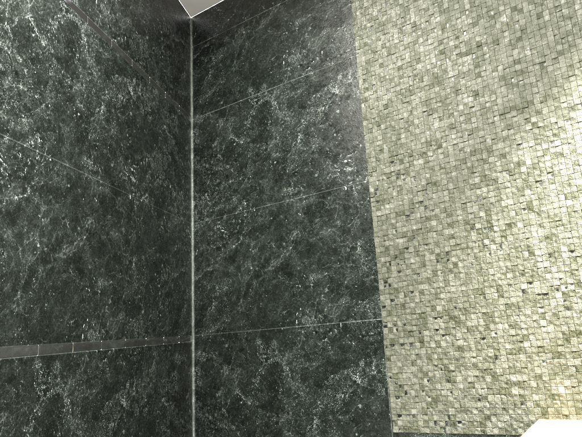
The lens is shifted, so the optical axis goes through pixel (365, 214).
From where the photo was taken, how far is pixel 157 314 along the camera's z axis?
81.2 inches

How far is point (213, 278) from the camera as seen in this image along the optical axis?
2371 mm

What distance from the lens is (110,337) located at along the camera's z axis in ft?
5.63

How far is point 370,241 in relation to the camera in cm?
196

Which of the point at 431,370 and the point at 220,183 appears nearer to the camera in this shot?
the point at 431,370

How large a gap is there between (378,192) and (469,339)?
2.16 ft

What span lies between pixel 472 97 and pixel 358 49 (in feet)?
1.93

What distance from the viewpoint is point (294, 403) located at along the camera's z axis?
2.03 m

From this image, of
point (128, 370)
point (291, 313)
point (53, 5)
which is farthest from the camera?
point (291, 313)

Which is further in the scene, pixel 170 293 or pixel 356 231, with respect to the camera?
pixel 170 293

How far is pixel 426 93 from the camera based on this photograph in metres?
1.92

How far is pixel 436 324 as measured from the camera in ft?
5.80

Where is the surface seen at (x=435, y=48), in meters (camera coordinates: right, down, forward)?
(0.27, -0.65, 1.94)

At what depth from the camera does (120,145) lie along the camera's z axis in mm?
1898

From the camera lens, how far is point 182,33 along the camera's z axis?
2621 mm

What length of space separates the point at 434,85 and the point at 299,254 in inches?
35.0

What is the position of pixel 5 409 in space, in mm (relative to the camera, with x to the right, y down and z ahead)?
(-900, 486, 1241)

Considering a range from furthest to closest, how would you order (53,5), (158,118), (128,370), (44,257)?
(158,118), (128,370), (53,5), (44,257)

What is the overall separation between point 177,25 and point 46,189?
4.64ft

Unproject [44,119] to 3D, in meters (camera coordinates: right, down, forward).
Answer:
(-0.96, -0.28, 1.49)

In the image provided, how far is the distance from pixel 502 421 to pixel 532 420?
97 mm

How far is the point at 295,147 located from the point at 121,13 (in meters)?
0.87

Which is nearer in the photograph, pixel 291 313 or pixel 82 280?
pixel 82 280
